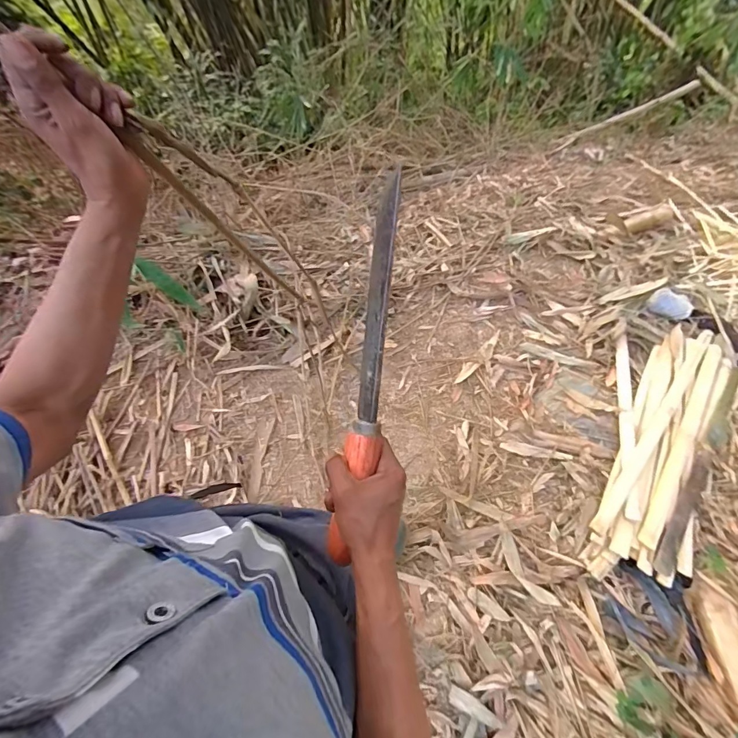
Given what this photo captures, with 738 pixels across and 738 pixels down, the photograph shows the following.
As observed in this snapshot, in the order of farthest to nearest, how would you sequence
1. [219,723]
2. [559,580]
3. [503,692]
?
1. [559,580]
2. [503,692]
3. [219,723]

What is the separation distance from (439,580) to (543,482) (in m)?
0.428

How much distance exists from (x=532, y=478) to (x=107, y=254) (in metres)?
1.270

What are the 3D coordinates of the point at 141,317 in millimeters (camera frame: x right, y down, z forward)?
(-919, -209, 1721)

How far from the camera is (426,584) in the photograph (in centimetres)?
119.8

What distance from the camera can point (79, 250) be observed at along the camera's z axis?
0.362 metres

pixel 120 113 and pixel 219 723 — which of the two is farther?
pixel 120 113

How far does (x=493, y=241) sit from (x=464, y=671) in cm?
166.1

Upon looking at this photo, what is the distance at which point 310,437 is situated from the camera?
1.455 m

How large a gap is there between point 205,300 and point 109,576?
1.640 m

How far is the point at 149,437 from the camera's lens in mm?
1414

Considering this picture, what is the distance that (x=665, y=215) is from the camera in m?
2.022

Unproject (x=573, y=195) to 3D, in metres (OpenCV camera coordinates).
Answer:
(1.110, -0.940, 2.314)

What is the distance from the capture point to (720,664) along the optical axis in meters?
1.022

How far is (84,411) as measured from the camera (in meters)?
0.403

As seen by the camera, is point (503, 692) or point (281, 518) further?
point (503, 692)

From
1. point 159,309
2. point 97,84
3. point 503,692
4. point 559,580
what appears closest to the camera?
point 97,84

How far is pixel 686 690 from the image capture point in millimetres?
1021

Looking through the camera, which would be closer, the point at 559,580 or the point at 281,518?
the point at 281,518

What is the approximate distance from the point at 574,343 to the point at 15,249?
2651 millimetres

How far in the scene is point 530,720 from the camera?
989 millimetres

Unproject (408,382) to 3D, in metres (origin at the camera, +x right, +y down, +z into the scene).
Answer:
(0.145, 0.048, 1.557)

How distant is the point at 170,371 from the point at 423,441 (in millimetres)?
940
